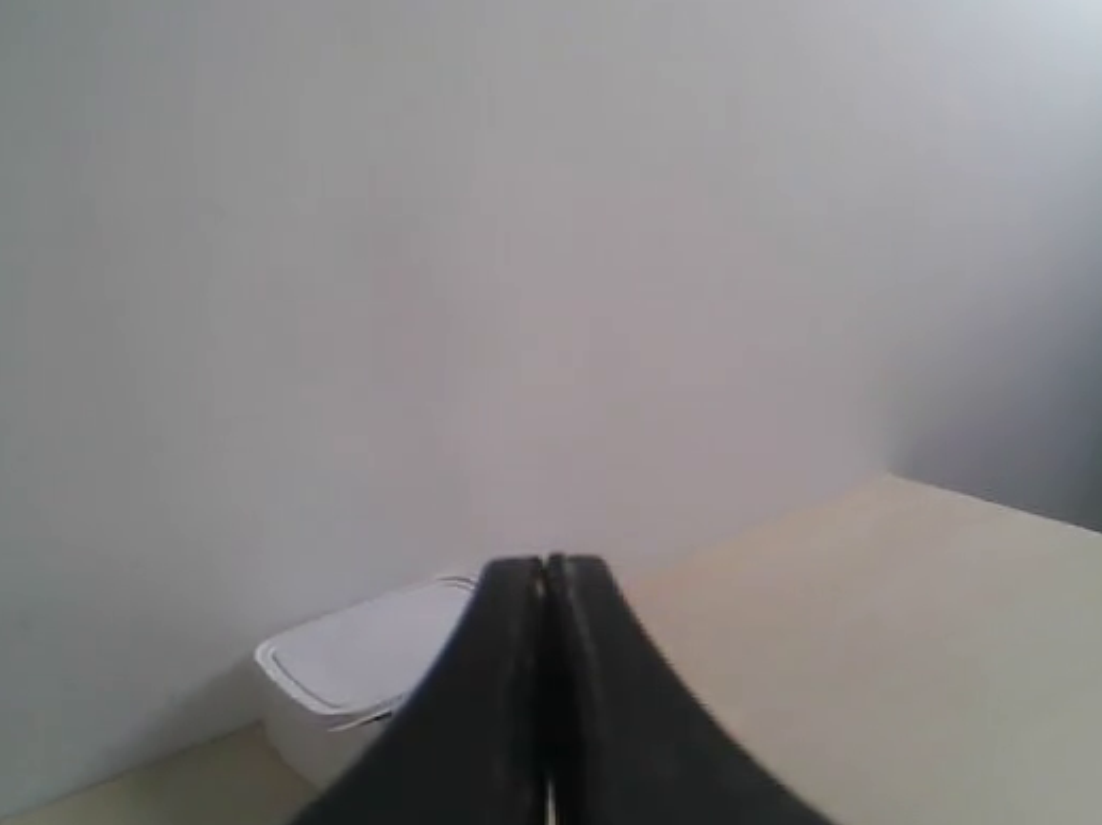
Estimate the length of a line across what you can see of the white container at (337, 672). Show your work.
Real span: about 14.8 cm
Edge pixels: (270, 744), (411, 587)
Apparent span = sqrt((411 - 270)^2 + (744 - 587)^2) = 211 px
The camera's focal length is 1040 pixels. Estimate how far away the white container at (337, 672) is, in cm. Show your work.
Depth = focal length * real span / apparent span = 1040 * 14.8 / 211 = 72.9 cm
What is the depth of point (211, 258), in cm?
66.9
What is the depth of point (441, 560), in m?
0.816
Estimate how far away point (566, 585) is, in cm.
10.8
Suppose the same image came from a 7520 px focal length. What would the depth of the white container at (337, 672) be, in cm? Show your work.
Depth = focal length * real span / apparent span = 7520 * 14.8 / 211 = 527.5 cm
